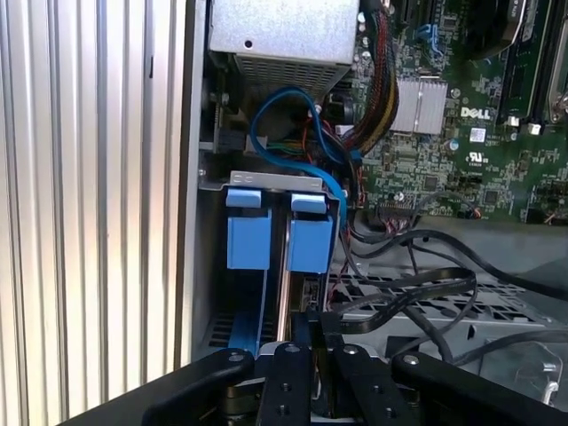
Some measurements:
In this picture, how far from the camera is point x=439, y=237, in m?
0.324
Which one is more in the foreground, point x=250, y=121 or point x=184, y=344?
point x=184, y=344
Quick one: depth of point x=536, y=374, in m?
0.197
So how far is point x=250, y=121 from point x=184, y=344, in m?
0.130
